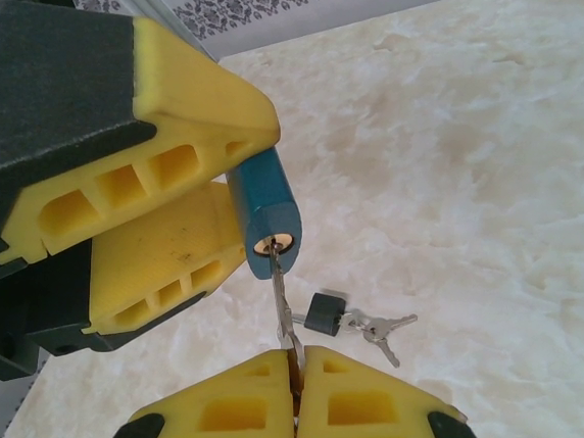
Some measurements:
**Are the camera and pixel column 254, row 145 separated by more than 0.063 m?
A. No
B. Yes**
B.

**Are the camera and pixel column 283, row 90 separated by more than 0.9 m?
A. No
B. Yes**
A.

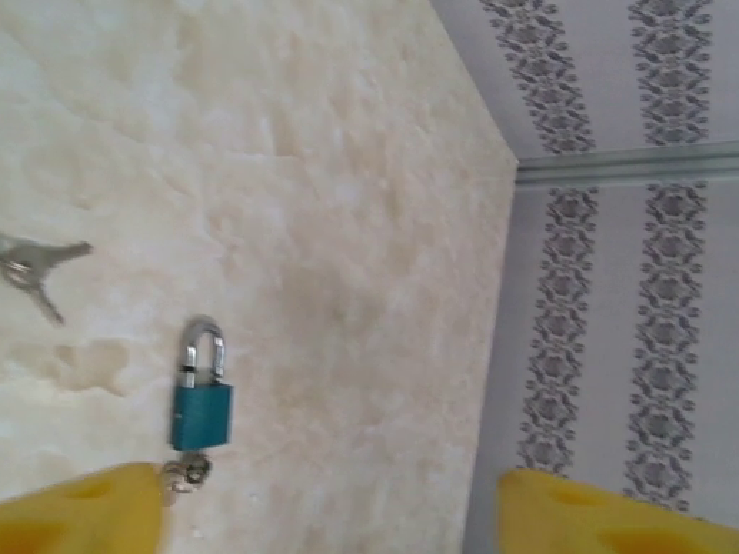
**Are the camera and pixel column 90, row 76 separated by more than 0.36 m?
A. No
B. Yes**
A.

**Are the camera and pixel column 219, row 246 separated by more than 0.2 m?
A. Yes
B. No**
A.

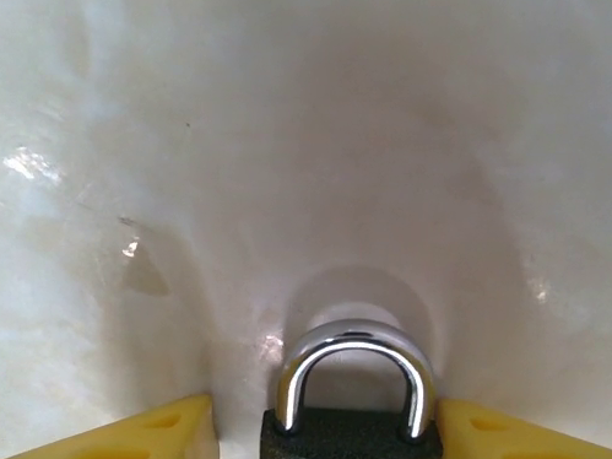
**Are the camera and pixel column 108, row 401 separated by more than 0.05 m?
A. No
B. Yes**
B.

**Are the camera and pixel column 4, row 333 separated by more than 0.18 m?
A. Yes
B. No**
B.

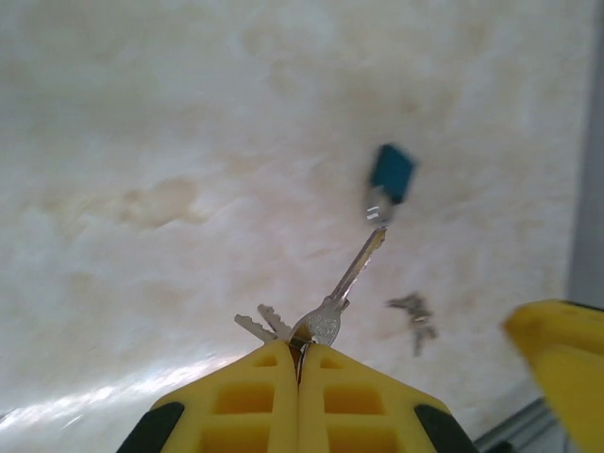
**Are the camera and pixel column 300, row 256 separated by more than 0.1 m?
A. No
B. Yes**
B.

**Are the camera and pixel column 542, row 244 separated by more than 0.3 m?
A. Yes
B. No**
A.

